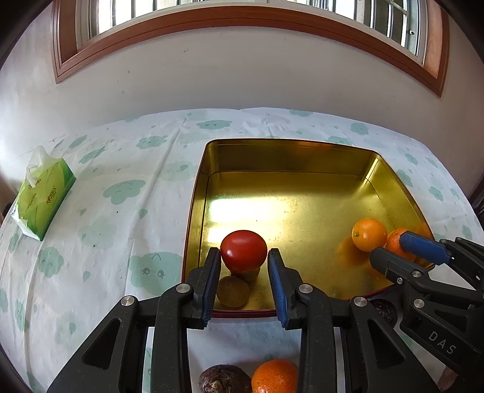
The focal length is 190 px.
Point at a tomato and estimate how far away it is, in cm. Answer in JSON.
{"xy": [242, 248], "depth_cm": 11.0}
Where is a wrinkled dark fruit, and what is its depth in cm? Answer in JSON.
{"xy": [385, 307], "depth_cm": 10.7}
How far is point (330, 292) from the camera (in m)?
0.139
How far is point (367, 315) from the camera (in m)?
0.053
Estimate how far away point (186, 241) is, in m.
0.117
